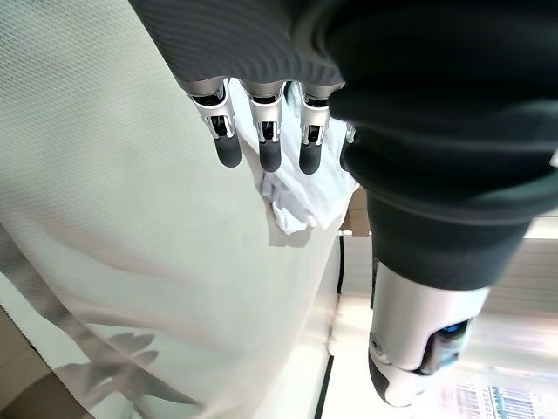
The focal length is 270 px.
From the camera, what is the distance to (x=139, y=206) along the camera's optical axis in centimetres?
24.4

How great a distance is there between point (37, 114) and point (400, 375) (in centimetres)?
27.4

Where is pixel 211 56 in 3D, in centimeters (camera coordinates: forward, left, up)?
(7.9, 2.2, 4.9)

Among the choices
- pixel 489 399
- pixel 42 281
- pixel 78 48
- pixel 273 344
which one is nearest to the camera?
pixel 78 48

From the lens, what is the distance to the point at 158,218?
256 millimetres

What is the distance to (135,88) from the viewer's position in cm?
21.8

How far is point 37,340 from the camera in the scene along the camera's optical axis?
278 millimetres

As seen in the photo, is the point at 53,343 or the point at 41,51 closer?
the point at 41,51

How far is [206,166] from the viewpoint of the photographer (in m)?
0.27

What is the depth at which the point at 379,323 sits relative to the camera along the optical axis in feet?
0.26

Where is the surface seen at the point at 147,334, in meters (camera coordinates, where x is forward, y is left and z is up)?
(0.310, 0.159, -0.123)

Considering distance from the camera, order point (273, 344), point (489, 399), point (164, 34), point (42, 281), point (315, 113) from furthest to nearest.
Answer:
point (489, 399)
point (273, 344)
point (42, 281)
point (315, 113)
point (164, 34)

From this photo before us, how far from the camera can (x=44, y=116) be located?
197 millimetres

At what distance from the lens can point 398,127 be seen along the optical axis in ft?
0.17

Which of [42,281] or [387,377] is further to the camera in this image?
[42,281]

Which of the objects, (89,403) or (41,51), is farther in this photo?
(89,403)

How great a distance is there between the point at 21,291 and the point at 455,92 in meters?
0.37

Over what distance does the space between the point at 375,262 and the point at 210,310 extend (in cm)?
28.6

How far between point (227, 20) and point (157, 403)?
44.9cm

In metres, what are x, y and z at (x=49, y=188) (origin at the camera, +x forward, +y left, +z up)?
(0.213, 0.187, 0.030)

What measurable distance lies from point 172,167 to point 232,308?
18.4 cm

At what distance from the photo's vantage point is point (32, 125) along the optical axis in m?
0.20

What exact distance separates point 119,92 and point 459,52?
24.5 centimetres
